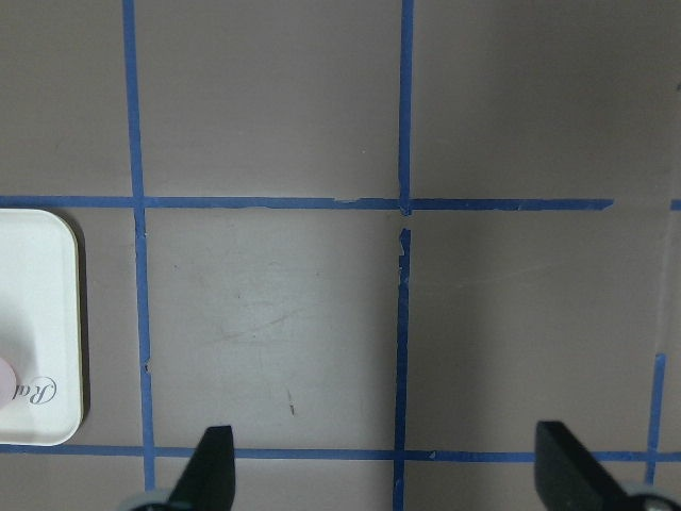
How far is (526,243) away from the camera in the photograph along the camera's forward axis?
0.447 m

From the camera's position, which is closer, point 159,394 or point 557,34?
point 557,34

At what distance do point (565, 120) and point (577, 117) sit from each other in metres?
0.010

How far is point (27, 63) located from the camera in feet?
1.419

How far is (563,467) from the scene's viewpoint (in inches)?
4.99

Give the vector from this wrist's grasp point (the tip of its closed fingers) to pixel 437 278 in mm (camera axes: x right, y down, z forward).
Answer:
(74, -38, 292)

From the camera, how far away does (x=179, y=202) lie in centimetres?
44.7

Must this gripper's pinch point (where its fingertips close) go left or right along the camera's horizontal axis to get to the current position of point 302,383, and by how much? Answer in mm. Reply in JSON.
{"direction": "left", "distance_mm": 51}

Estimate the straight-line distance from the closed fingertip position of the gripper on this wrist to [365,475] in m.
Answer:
0.354

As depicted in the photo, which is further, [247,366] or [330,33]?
[247,366]

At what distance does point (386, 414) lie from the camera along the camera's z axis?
470mm

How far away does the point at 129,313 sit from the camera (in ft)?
1.513

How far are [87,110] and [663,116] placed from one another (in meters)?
0.507

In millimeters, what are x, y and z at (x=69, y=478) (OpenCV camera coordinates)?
(-270, 218, 484)

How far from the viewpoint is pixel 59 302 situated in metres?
0.458

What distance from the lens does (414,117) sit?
43.4 cm

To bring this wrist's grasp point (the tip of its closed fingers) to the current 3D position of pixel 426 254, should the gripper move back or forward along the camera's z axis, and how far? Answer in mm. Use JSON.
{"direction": "forward", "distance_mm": 289}

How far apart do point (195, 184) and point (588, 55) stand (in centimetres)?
36.2

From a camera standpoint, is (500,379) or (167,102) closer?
(167,102)

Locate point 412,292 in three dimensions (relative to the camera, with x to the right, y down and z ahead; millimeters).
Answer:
(63, 32, 455)

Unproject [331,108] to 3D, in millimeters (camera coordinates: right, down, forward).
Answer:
(-11, -131, 434)

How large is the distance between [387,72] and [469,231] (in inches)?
6.20

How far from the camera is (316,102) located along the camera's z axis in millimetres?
433

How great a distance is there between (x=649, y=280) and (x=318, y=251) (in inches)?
11.94

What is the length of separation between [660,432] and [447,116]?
36.1 cm
